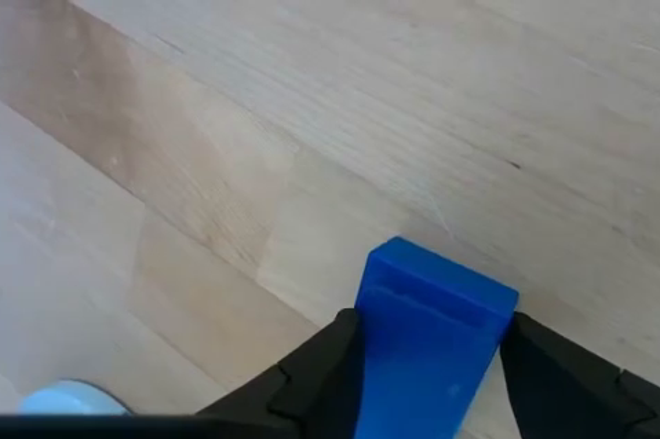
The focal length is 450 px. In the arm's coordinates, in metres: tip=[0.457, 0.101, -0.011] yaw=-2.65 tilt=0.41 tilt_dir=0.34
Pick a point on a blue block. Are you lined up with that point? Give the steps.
Blue block: at (427, 359)
Spot straight below the gripper: (432, 329)
Offset right in the image: about 0.004 m
Offset up in the image: about 0.000 m
Image right, in the arm's axes = (cos(yaw), sin(yaw)) = (cos(-2.65), sin(-2.65)) = (-0.882, -0.472)
Image up, in the arm's axes = (-sin(yaw), cos(yaw)) = (0.472, -0.882)
Move = offset right * image right + offset up * image up = 0.004 * (-0.882, -0.472) + 0.000 * (0.472, -0.882) = (-0.004, -0.002) m
Target = tip + move = (0.457, 0.101) + (-0.004, -0.002) = (0.453, 0.099) m
Length of the move = sqrt((-0.004)^2 + (-0.002)^2) = 0.004 m
Lined up (within 0.02 m)? 0.004 < 0.02, so yes
